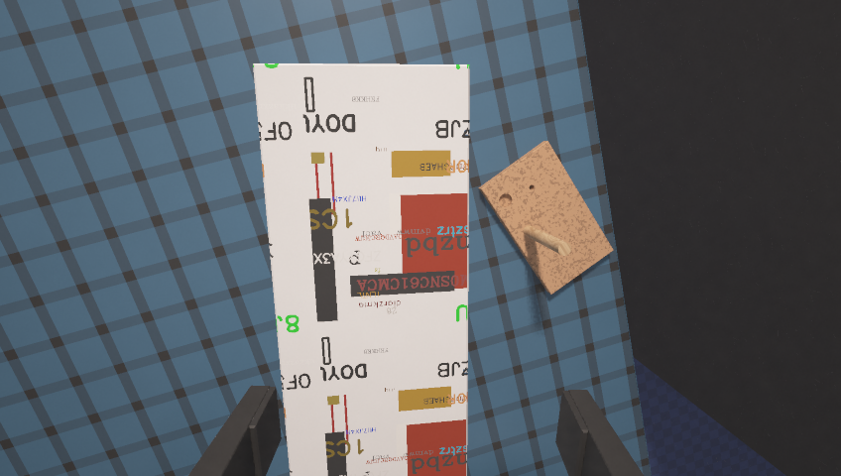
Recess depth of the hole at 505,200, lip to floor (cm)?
0.4 cm
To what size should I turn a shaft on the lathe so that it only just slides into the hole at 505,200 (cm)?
1.1 cm
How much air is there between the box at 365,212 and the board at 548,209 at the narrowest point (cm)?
4.4 cm
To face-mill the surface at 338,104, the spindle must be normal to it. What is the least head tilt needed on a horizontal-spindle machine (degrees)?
90°
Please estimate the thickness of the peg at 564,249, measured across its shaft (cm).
0.9 cm
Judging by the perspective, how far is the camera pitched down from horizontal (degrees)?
76°
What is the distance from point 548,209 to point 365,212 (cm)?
20.4 cm
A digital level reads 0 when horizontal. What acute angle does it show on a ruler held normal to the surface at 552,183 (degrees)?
90°
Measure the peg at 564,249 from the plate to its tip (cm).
6.4 cm
